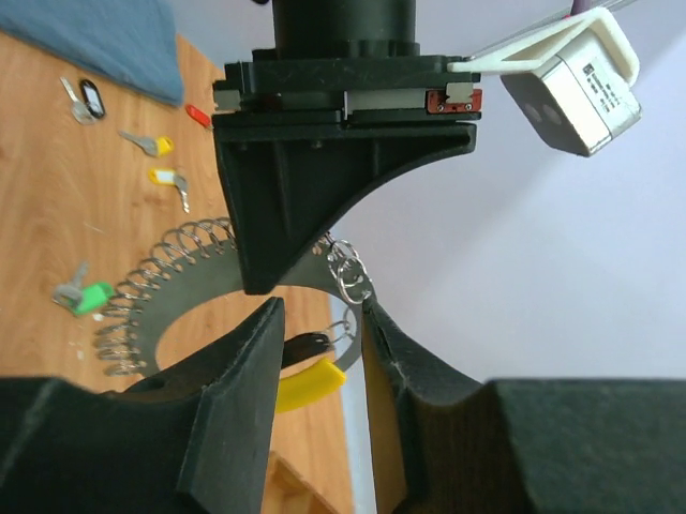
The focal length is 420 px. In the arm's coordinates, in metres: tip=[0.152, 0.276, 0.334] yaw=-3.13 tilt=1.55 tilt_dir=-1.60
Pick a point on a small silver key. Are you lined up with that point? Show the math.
Small silver key: at (68, 295)
Going straight down, the gripper lands: left of the image
Error right in the image ≈ 0.060 m
Error up in the image ≈ 0.131 m
Image right, in the arm's axes = (cos(yaw), sin(yaw)) = (cos(-3.13), sin(-3.13)) = (-1.000, -0.012)
Image up, in the arm's axes = (-sin(yaw), cos(yaw)) = (0.012, -1.000)
Move = error right × image right + error up × image up = 0.060 × (-1.000, -0.012) + 0.131 × (0.012, -1.000) = (-0.058, -0.132) m
Goal = tip + move = (0.152, 0.276) + (-0.058, -0.132) = (0.094, 0.144) m
Length of the move = √((-0.058)² + (-0.132)²) = 0.144 m
Lined up (within 0.02 m)? 0.144 ≥ 0.02, so no
